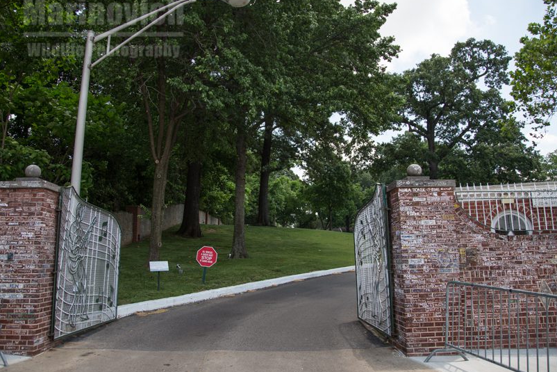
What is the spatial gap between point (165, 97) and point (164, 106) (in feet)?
1.13

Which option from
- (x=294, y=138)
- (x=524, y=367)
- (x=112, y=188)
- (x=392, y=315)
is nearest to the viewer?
(x=524, y=367)

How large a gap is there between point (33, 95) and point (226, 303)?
1146 cm

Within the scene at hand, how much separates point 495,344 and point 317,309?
184 inches

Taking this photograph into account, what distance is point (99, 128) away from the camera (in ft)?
54.0

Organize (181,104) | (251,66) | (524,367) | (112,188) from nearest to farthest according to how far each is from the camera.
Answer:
(524,367) < (251,66) < (181,104) < (112,188)

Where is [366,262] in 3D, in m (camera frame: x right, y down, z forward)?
(1.74, 1.51, 8.77)

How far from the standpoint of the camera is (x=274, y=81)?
52.5ft

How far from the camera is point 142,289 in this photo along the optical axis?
40.7 ft

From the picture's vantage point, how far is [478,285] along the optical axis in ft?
19.3

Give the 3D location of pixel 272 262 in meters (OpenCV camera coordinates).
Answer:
(-0.28, 3.50, 20.22)

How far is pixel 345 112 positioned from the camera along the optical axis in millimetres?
18796

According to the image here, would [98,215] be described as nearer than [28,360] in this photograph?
No

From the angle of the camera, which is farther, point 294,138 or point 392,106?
point 294,138

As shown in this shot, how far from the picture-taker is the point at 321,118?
17.9m

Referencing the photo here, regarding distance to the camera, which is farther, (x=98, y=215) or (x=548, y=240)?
(x=98, y=215)

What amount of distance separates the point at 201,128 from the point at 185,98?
355 centimetres

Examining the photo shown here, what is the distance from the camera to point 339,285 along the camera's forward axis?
15.6m

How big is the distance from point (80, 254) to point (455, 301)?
21.0 ft

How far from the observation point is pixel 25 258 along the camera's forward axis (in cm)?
674

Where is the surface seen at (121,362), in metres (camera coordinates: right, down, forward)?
(-2.24, 2.52, 6.25)

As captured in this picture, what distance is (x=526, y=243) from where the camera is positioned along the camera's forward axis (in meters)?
7.04

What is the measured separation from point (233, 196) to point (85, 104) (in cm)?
3904
